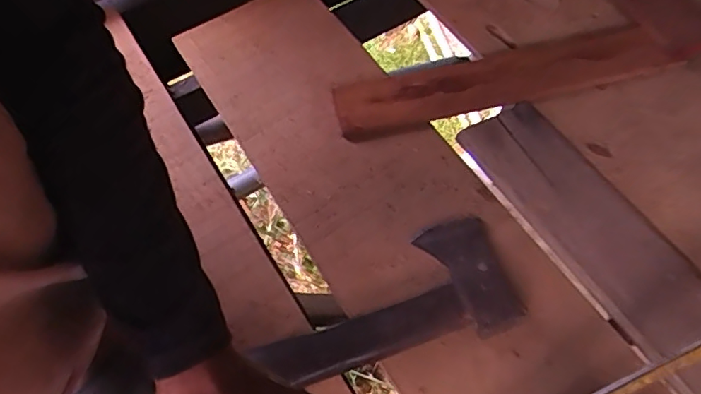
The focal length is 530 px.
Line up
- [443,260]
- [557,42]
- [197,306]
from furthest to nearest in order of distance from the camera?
[557,42], [443,260], [197,306]

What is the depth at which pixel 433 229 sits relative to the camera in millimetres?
530

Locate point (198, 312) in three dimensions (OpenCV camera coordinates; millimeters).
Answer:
(-85, 65, 298)

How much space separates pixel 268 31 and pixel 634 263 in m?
0.49

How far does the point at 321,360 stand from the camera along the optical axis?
457 millimetres

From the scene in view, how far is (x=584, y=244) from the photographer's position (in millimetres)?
510

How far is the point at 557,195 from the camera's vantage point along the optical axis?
1.776 feet

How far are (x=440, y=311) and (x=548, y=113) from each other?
0.28m

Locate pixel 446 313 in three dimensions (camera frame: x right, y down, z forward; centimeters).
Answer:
(8.5, 10.3, 46.8)

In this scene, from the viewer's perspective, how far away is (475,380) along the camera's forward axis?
46.6 cm

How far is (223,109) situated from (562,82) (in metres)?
0.40

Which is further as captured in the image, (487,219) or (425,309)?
(487,219)

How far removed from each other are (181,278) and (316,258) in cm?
22.4

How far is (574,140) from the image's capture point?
580mm

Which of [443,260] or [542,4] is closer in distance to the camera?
[443,260]

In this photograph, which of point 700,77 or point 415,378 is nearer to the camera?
point 415,378

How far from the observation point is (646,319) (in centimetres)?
48.1

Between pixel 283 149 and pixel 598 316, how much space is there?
0.36 m

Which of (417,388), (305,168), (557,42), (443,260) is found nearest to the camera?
(417,388)

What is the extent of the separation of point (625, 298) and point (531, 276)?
84mm

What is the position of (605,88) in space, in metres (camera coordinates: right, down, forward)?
(0.301, -0.128, 0.625)

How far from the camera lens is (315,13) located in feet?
2.27

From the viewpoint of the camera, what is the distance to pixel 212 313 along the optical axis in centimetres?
30.6
